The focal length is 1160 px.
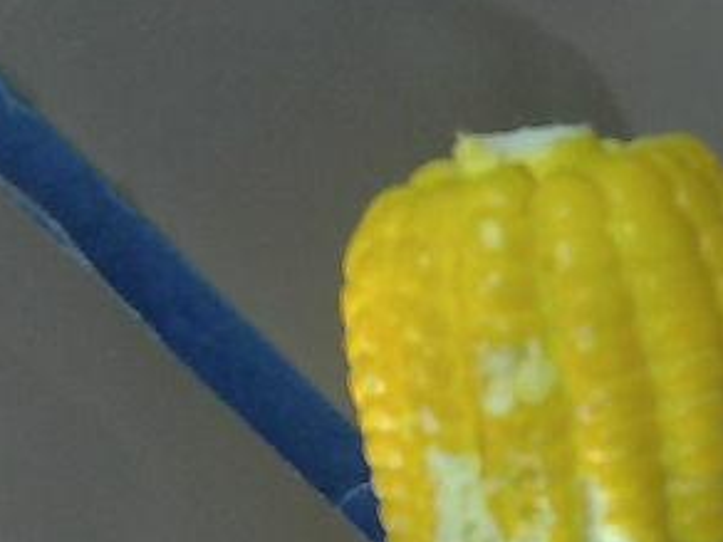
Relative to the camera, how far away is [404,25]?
16.5cm

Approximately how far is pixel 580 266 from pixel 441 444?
25 millimetres

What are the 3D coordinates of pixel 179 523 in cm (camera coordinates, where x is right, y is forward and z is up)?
(-2.6, 17.5, -3.7)

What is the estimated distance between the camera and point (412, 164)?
16.8cm

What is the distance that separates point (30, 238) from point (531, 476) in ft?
0.268

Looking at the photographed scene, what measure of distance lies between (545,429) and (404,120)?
6.2 centimetres

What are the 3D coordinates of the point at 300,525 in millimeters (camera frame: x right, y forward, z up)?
(-9, 175, -38)

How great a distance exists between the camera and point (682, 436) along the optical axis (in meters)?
0.119

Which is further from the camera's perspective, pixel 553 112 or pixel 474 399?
pixel 553 112

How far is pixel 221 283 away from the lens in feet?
0.558

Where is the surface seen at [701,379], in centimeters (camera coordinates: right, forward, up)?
(3.6, 11.9, -1.2)

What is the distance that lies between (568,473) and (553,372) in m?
0.011

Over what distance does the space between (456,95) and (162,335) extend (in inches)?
2.12

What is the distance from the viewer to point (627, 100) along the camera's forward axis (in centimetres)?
16.7

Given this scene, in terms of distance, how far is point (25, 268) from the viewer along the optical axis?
16.8 centimetres

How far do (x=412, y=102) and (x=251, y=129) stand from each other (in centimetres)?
2.3

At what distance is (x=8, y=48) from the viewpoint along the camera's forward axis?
16.3cm

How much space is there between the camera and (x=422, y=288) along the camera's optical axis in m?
0.125

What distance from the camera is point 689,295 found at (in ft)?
0.392

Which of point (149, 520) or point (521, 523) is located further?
point (149, 520)

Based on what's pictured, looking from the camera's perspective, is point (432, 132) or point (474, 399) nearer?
point (474, 399)
